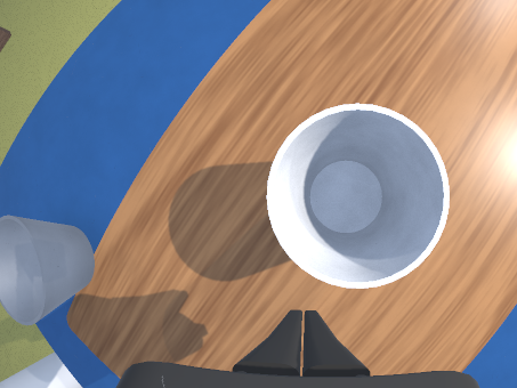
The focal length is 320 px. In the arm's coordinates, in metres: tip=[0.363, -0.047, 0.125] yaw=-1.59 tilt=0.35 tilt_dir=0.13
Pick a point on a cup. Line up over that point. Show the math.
Cup: at (357, 195)
Going straight down, the gripper lands at: (312, 264)
Error right in the picture ~ 0.031 m
Error up in the picture ~ 0.053 m
Picture right, in the arm's axes = (cos(yaw), sin(yaw)) = (cos(-1.59), sin(-1.59)) = (-0.019, -1.000)
Picture up, in the arm's axes = (-sin(yaw), cos(yaw)) = (1.000, -0.019)
Move = error right * picture right + error up * picture up = 0.031 * (-0.019, -1.000) + 0.053 * (1.000, -0.019) = (0.052, -0.032) m
Goal = tip + move = (0.363, -0.047) + (0.052, -0.032) = (0.415, -0.079) m
Distance to move = sqrt(0.052**2 + (-0.032)**2) = 0.061 m
Lined up to begin with (within 0.02 m)? 0.061 >= 0.02, so no
